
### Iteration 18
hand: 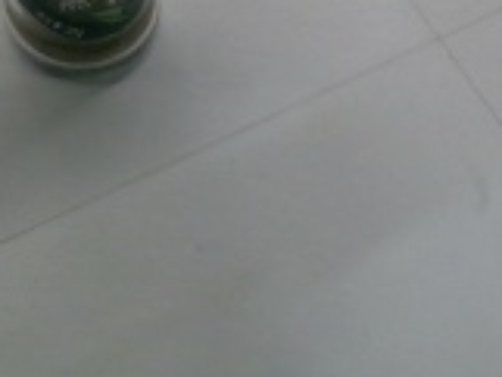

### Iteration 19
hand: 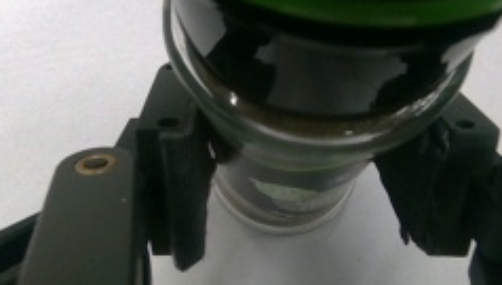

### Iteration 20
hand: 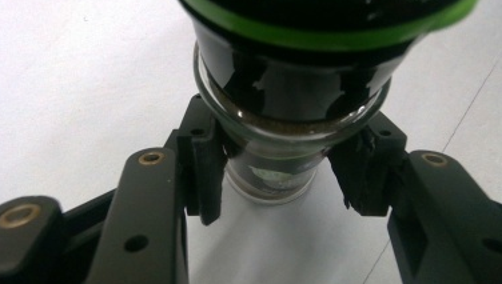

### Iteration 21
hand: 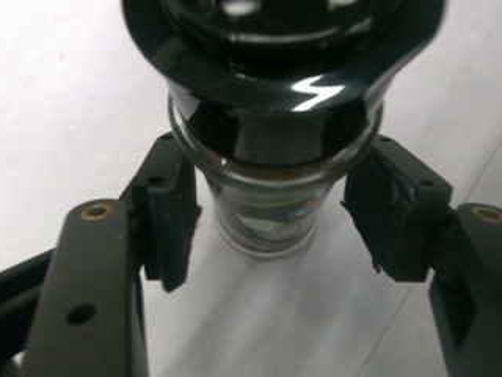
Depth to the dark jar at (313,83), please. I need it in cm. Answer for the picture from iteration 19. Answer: ~4.3 centimeters.
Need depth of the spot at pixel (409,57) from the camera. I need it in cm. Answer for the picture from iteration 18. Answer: ~19.9 centimeters.
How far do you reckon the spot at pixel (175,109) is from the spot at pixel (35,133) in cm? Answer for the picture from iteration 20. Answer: ~6.6 centimeters.
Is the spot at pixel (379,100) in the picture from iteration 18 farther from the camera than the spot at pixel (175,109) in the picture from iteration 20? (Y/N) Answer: Y.
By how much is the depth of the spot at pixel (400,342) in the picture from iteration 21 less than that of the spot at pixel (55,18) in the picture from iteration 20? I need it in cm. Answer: 4.3 centimeters.
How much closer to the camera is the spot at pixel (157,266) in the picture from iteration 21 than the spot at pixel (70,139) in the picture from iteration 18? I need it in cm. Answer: 11.0 centimeters.
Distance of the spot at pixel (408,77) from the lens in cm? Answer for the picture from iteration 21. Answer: ~16.1 centimeters.
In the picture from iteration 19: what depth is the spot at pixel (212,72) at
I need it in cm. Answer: ~5.2 centimeters.
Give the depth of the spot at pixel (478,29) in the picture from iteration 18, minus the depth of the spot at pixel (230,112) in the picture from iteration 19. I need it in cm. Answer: 15.3 centimeters.
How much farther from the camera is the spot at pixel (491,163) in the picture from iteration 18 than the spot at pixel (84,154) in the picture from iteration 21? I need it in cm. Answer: 4.0 centimeters.
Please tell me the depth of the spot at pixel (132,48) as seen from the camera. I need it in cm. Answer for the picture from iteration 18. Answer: ~18.3 centimeters.
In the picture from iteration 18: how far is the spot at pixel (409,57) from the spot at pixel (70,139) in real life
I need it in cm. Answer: ~10.1 centimeters.
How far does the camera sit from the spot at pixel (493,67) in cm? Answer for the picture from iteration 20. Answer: ~15.2 centimeters.
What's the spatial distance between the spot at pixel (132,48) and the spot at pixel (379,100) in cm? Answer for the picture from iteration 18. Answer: ~7.1 centimeters.
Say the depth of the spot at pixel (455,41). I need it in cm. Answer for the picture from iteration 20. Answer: ~15.8 centimeters.
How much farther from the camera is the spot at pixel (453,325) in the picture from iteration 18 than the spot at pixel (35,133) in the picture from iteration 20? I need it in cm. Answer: 3.5 centimeters.
